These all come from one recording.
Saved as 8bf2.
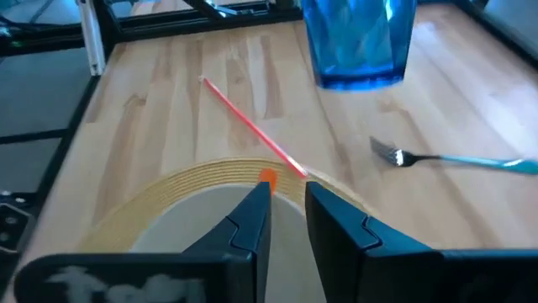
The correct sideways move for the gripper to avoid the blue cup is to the left.
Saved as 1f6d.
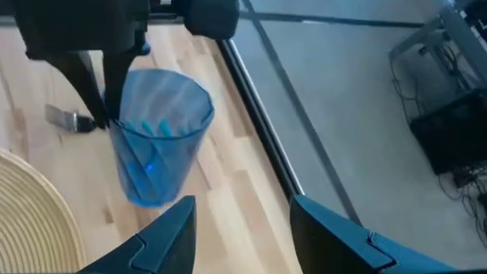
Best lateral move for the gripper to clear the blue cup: right.
